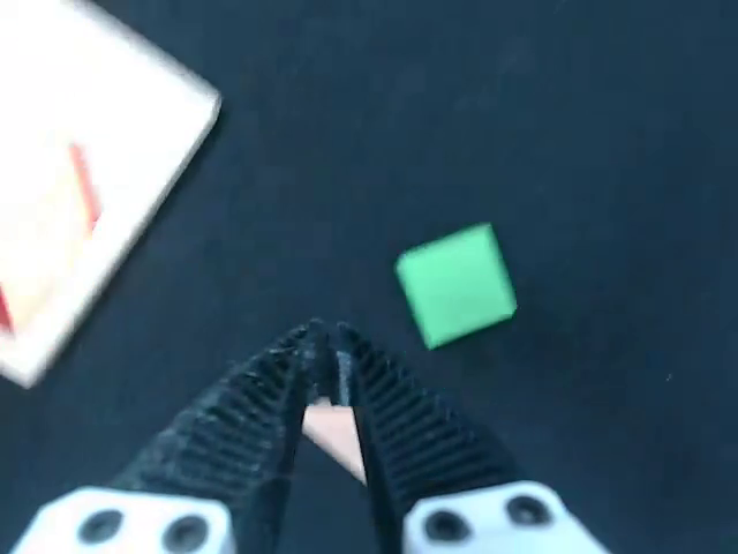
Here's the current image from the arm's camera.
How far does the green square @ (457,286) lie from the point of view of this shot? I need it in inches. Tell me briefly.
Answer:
Relative to the camera, the green square @ (457,286) sits at a depth of 7.8 inches.
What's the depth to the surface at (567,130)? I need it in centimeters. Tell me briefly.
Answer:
The surface at (567,130) appears at a camera distance of 20.1 centimeters.
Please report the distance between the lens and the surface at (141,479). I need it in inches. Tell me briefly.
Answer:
The surface at (141,479) lies at roughly 3.3 inches from the camera.
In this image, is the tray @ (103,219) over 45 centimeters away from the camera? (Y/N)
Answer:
N
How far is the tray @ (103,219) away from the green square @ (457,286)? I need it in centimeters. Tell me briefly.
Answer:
From the tray @ (103,219) to the green square @ (457,286) it is 12.9 centimeters.
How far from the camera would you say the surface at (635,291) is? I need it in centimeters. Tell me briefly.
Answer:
The depth of the surface at (635,291) is 21.2 centimeters.
